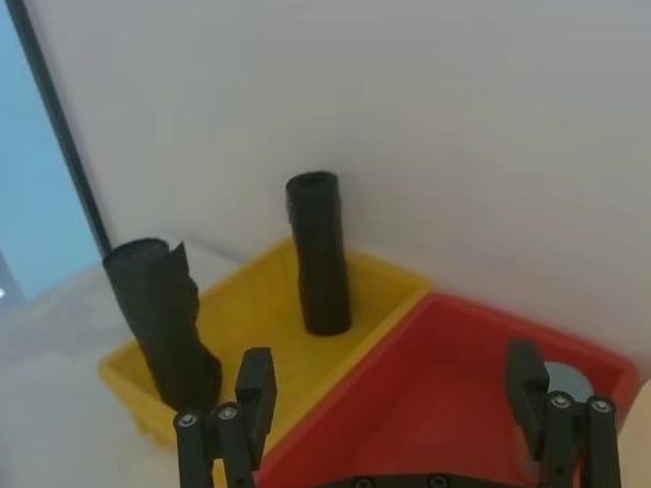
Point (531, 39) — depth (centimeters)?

about 33.8 cm

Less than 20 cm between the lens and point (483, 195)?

no

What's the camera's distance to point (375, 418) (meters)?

about 0.438 m

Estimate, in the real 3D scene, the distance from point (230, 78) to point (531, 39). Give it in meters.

about 0.306 m

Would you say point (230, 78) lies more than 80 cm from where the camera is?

no

